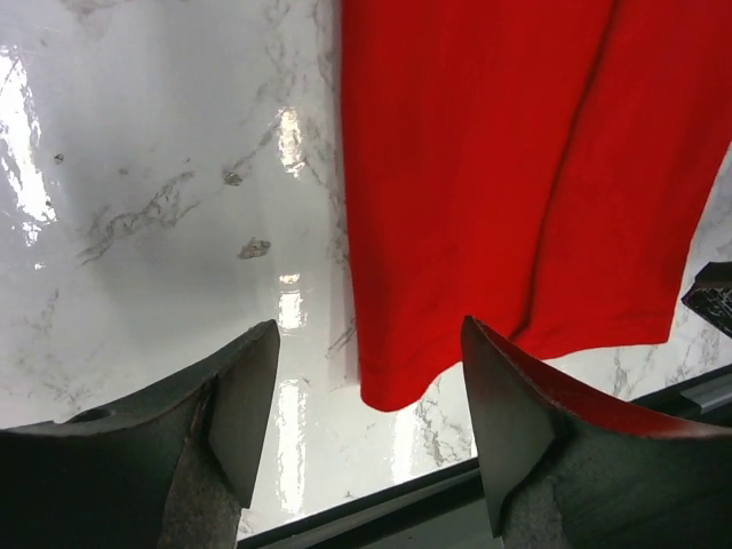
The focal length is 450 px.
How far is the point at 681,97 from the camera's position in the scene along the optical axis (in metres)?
0.21

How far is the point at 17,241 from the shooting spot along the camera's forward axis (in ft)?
0.39

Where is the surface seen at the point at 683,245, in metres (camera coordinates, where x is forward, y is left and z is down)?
(0.249, -0.174, -0.017)

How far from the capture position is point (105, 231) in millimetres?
128

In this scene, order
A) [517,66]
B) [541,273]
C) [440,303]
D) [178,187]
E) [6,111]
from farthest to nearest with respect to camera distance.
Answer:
1. [541,273]
2. [440,303]
3. [517,66]
4. [178,187]
5. [6,111]

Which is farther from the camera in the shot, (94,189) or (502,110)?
(502,110)

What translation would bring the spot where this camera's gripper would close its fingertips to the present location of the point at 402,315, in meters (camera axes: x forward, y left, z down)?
(0.030, -0.013, -0.003)

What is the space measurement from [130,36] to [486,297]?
0.16 m

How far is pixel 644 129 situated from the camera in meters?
0.20

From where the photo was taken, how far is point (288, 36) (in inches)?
5.11

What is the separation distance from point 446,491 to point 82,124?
24.8 centimetres

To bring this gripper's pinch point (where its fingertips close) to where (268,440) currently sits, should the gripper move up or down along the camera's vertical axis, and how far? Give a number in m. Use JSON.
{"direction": "down", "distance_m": 0.049}

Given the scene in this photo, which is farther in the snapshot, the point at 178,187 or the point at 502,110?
the point at 502,110

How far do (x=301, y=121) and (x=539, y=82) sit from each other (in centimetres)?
9.4

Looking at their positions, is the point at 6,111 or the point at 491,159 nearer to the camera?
the point at 6,111

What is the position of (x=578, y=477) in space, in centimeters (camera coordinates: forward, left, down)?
(6.5, -3.0, 3.0)

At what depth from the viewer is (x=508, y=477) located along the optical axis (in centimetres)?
9.8

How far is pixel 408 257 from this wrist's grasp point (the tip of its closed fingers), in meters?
0.04

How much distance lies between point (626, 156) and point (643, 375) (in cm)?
17.8

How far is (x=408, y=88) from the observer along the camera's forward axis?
0.484 feet

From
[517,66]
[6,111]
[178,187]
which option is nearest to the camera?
[6,111]

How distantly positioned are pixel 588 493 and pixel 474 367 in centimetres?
6.9

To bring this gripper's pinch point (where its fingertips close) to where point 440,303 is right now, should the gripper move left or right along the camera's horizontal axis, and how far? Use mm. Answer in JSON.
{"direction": "right", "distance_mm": 31}

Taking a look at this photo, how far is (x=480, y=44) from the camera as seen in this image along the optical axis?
0.15 meters

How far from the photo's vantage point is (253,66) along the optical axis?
0.423 feet

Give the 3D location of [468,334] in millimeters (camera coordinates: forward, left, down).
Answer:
(139, -30, 18)

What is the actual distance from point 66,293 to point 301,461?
0.385 ft
